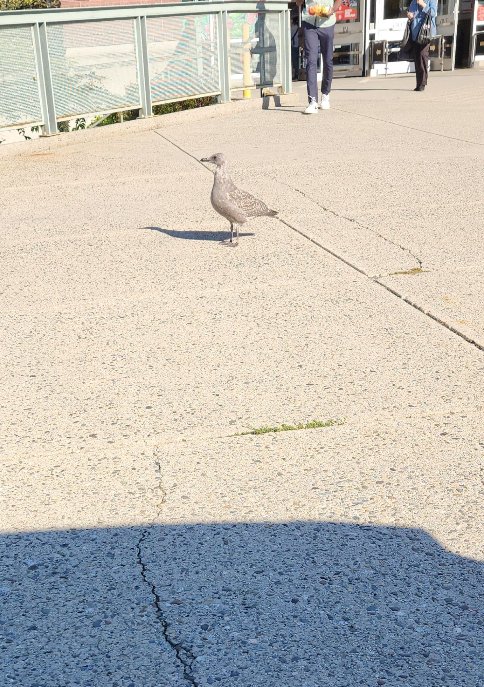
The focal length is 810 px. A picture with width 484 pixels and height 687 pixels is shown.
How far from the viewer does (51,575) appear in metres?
2.88

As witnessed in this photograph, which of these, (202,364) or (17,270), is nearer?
(202,364)

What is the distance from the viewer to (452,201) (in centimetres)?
799

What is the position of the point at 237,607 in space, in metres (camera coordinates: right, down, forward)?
(-0.01, 0.88, 2.70)

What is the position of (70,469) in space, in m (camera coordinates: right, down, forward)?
(-0.75, 0.55, 3.54)

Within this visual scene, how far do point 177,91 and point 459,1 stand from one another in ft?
43.7

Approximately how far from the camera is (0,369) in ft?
15.0

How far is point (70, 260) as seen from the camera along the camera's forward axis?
260 inches

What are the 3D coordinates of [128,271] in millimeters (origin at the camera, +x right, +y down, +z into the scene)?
(-875, -553, 6227)

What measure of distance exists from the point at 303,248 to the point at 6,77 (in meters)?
6.32

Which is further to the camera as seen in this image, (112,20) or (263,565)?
(112,20)

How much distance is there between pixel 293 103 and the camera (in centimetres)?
1588

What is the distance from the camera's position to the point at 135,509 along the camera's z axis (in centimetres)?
325

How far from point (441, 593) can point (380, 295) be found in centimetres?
302

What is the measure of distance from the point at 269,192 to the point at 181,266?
2601 mm

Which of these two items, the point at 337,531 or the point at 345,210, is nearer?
the point at 337,531

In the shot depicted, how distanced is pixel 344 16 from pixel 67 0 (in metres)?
8.17

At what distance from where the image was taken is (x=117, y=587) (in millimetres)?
2820

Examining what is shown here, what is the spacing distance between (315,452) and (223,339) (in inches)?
56.8

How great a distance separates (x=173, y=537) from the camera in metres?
3.07

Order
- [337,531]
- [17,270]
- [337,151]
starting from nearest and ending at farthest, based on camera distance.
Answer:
1. [337,531]
2. [17,270]
3. [337,151]

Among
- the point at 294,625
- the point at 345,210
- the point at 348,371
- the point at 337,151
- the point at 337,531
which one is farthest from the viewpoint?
the point at 337,151

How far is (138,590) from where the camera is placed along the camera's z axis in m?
2.80
